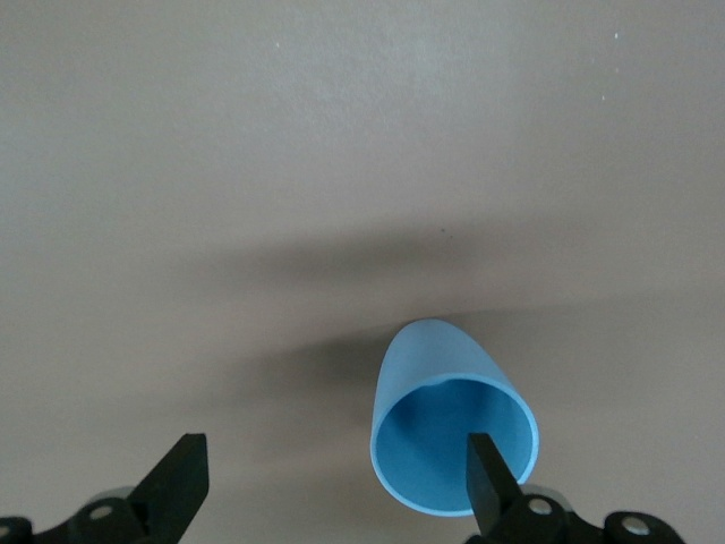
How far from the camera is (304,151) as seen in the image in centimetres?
24.6

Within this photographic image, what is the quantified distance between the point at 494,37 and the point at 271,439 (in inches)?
11.04

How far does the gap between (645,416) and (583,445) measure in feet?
0.147

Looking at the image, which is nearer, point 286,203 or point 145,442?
point 286,203

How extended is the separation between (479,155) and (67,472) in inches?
13.74

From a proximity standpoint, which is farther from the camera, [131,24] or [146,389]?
[146,389]

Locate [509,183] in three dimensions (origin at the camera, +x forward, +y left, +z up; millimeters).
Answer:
(250, -82, 54)

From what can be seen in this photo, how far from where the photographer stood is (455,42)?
22.8cm

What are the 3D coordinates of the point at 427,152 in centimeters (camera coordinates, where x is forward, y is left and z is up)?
(24.6, -3.4, 7.0)

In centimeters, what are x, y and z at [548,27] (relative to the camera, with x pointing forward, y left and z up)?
(22.6, -9.5, 12.9)

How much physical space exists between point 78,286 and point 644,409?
1.230 feet

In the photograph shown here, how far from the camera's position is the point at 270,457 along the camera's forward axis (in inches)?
12.02

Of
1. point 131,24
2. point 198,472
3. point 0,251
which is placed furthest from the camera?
point 0,251

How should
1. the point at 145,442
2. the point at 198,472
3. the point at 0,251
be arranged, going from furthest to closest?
1. the point at 145,442
2. the point at 0,251
3. the point at 198,472

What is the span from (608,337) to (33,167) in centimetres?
36.0

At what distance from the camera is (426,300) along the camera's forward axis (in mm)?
272

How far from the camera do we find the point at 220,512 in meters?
0.317

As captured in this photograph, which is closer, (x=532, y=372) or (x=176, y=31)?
(x=176, y=31)

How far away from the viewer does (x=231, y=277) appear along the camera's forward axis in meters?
0.268

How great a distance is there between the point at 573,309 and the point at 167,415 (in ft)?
0.904

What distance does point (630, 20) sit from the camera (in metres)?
0.225

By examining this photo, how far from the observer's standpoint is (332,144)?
24.5 centimetres

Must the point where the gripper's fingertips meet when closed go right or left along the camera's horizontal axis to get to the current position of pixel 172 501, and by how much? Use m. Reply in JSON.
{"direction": "left", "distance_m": 0.044}

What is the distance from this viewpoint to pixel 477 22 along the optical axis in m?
0.225

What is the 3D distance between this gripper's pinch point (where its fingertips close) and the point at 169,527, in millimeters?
62

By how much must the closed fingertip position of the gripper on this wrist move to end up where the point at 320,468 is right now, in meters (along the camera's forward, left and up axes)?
(0.144, 0.022, -0.073)

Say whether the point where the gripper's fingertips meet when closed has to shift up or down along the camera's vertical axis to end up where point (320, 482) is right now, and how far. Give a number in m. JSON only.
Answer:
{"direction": "down", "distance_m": 0.084}
